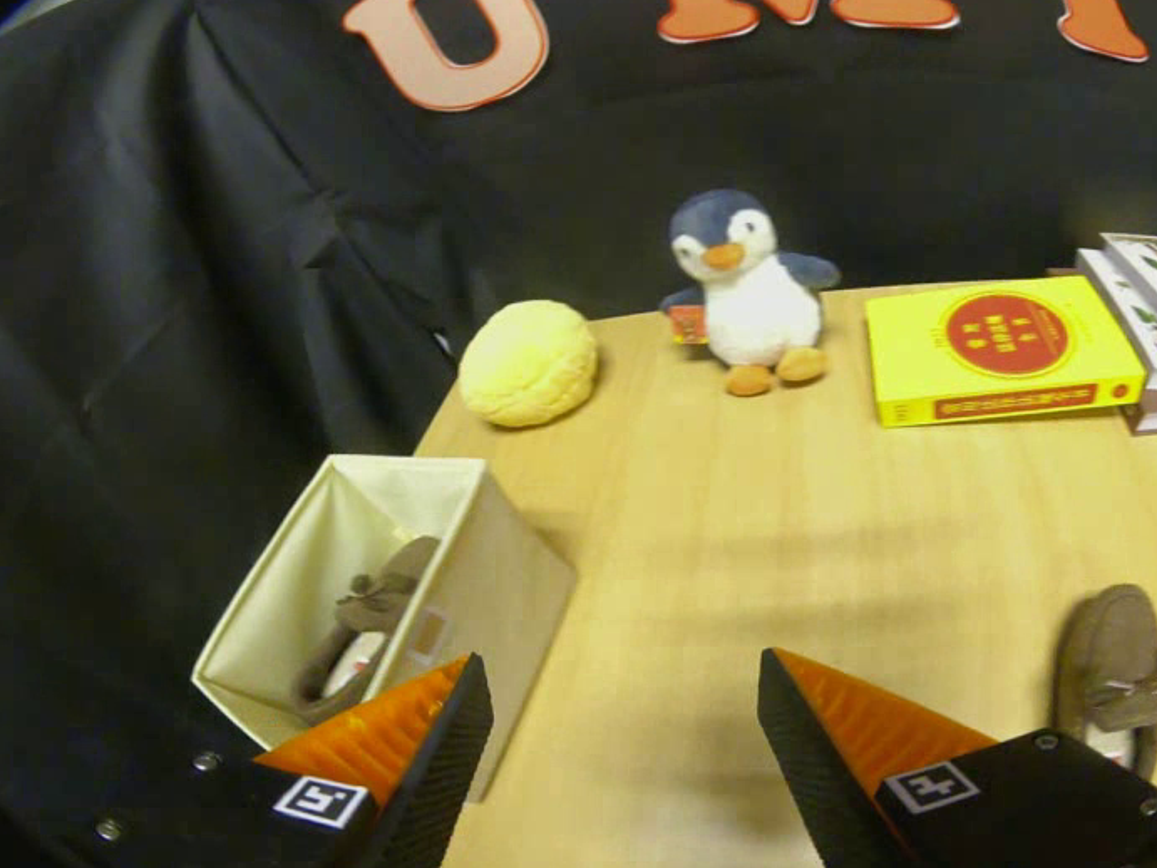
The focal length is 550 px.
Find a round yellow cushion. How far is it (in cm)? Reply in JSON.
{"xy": [529, 362], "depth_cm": 57.0}
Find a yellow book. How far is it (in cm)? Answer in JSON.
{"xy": [997, 349], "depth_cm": 41.8}
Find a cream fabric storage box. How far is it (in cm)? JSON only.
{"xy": [494, 580], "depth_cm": 34.8}
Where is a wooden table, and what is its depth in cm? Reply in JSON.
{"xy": [771, 552], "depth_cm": 42.3}
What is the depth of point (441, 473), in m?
0.365
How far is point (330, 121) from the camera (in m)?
0.667
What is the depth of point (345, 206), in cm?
80.7
